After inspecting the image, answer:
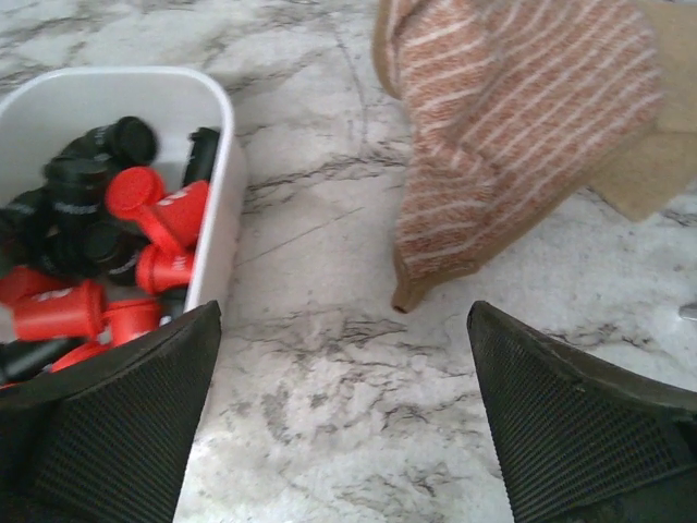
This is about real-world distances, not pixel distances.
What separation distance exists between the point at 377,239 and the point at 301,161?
82 mm

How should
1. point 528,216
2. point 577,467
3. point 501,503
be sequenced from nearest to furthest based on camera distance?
point 577,467, point 501,503, point 528,216

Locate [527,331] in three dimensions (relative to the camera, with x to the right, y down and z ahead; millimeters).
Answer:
(47, 18, 113)

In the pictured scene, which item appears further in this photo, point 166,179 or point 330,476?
point 166,179

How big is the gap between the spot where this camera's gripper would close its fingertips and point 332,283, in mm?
130

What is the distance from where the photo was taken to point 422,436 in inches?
9.67

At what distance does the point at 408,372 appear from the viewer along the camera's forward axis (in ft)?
0.843

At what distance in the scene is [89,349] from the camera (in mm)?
252

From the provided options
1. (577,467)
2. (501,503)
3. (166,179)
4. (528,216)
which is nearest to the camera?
(577,467)

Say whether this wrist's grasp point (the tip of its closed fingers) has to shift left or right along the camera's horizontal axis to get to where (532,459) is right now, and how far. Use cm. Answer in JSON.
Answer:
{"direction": "right", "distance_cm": 4.8}

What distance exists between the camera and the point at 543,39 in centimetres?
27.3

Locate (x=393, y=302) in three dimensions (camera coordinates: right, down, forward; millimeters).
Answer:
(25, 23, 256)

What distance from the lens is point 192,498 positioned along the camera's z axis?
9.78 inches

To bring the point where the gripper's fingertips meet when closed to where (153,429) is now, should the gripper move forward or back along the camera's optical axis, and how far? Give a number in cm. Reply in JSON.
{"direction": "back", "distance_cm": 5.2}

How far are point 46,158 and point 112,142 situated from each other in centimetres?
5.5

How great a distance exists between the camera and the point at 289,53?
0.339 m

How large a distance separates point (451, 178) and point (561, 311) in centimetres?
10.5

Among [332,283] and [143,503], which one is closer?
[143,503]

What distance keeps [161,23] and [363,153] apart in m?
0.223

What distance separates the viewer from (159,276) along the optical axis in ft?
0.846

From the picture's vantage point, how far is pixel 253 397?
0.859 feet

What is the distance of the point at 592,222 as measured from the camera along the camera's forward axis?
10.70 inches

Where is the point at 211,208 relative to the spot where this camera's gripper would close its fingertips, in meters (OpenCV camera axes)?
(-0.069, -0.048, 0.080)

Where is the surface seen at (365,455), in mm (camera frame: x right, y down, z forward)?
(8, 111, 246)

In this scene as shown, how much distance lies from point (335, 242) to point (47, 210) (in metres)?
0.186

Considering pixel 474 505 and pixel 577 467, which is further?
pixel 474 505

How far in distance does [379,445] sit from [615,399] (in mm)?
197
